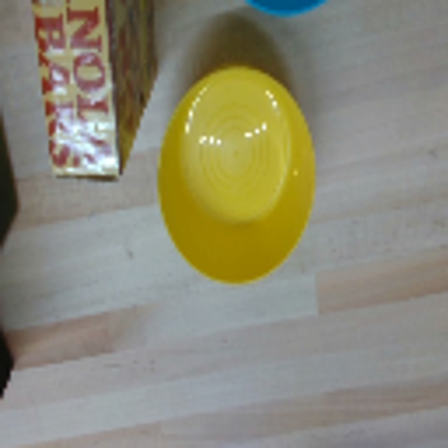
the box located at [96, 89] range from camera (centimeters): 19.8
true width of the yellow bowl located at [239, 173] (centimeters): 11.1
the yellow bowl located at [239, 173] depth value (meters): 0.341
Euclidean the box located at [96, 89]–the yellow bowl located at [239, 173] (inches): 6.3
